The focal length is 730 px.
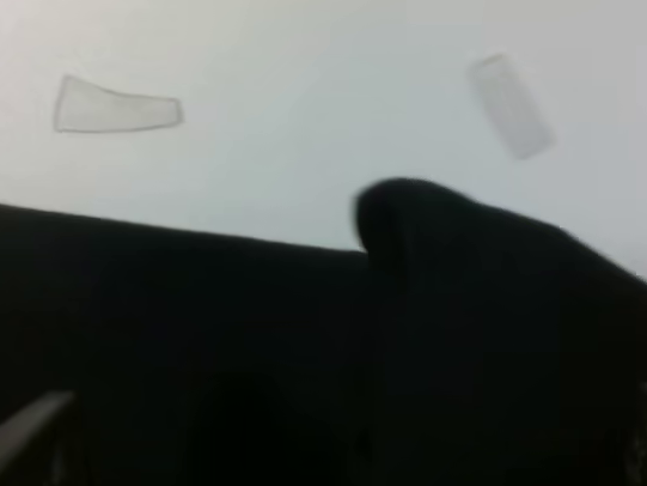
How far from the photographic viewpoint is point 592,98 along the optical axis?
0.637 feet

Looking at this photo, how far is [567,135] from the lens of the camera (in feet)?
0.641

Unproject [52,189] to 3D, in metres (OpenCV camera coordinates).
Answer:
(-0.066, -0.013, 0.181)

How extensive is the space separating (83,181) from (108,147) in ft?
0.034

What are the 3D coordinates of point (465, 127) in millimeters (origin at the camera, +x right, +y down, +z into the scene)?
(37, -30, 191)

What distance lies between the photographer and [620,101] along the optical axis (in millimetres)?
195

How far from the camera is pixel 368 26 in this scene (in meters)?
0.183

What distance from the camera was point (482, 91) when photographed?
190mm

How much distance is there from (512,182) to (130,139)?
100 millimetres

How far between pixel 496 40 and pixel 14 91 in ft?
0.390

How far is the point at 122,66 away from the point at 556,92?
4.35 inches

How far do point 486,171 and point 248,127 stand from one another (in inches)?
2.52

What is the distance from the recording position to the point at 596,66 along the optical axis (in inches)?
7.58

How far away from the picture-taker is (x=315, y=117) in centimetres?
18.6

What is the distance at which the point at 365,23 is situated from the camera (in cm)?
18.3

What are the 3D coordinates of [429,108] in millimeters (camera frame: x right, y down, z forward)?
(28, -35, 189)

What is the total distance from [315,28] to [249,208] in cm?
4.8

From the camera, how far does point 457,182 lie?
19.4 cm
